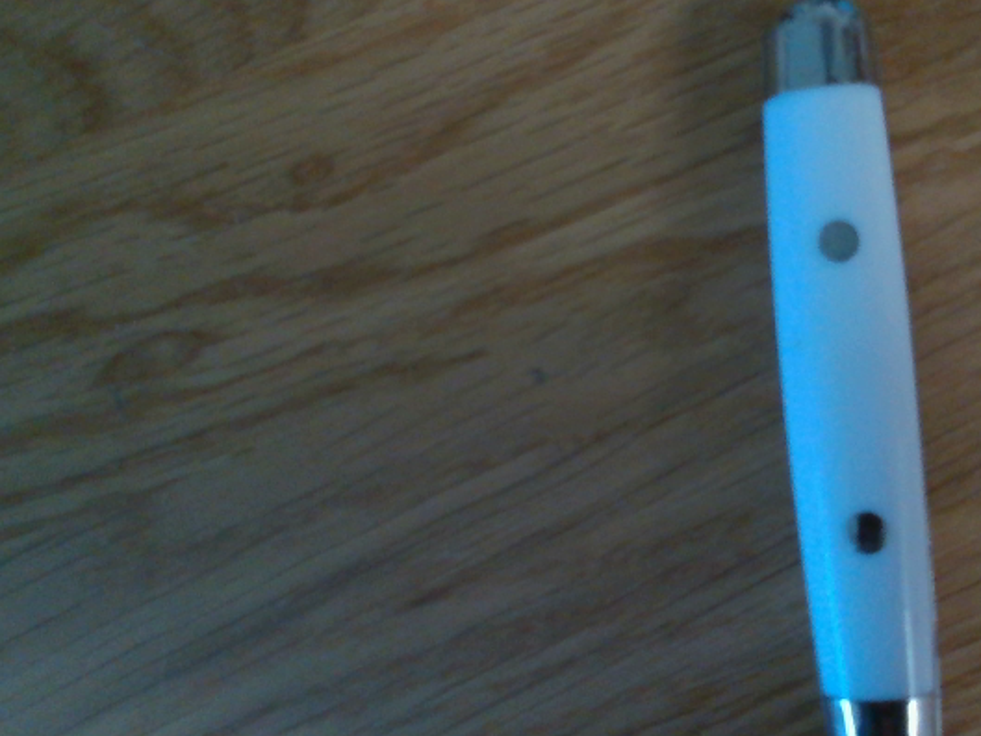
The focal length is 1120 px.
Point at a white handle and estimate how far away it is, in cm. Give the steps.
Location: (846, 406)
Endpoints: (781, 383), (914, 371)
Apparent span = sqrt((914 - 781)^2 + (383 - 371)^2) = 134 px
Real span ≈ 1.6 cm
Distance = focal length * real span / apparent span = 1120 * 1.6 / 134 = 13.4 cm
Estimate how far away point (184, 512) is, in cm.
15.4
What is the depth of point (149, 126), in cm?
15.4
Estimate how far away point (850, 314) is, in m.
0.137
